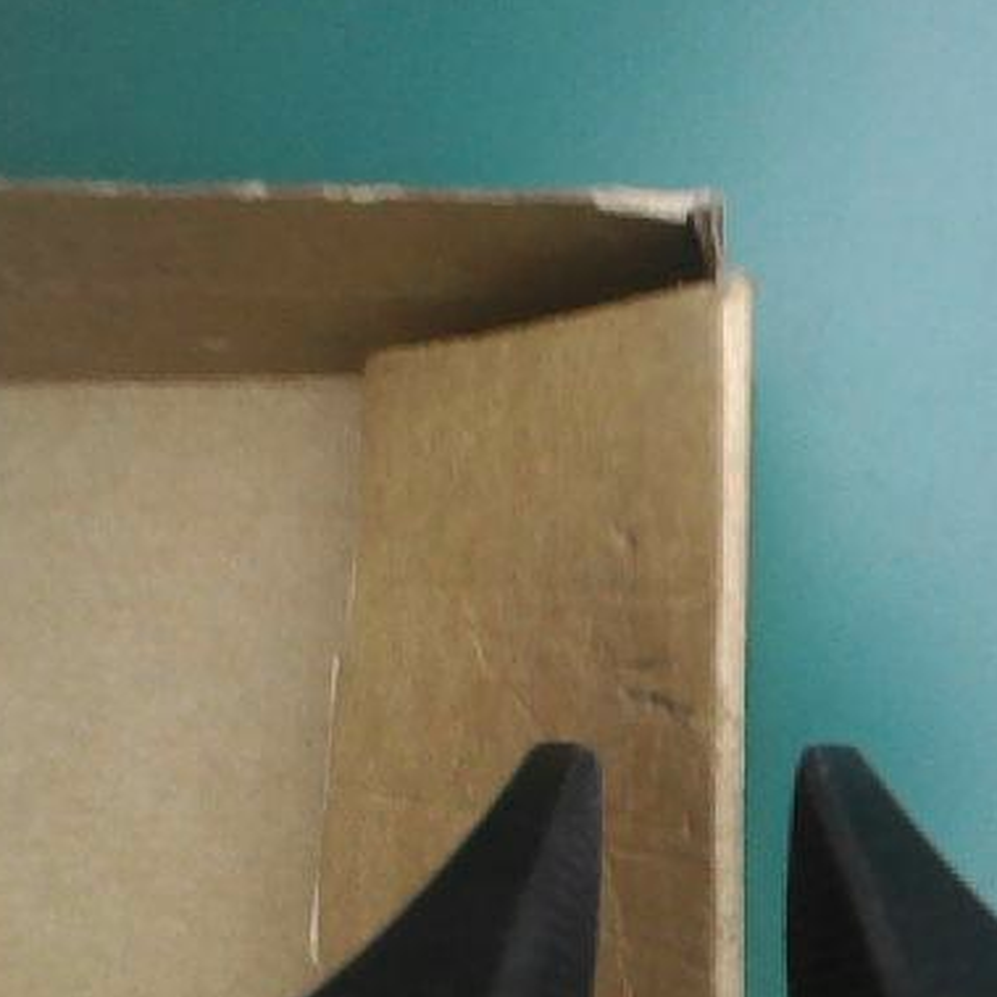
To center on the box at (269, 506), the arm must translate left.
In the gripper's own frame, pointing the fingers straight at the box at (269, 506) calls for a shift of 9.2 cm left and 3.0 cm down.
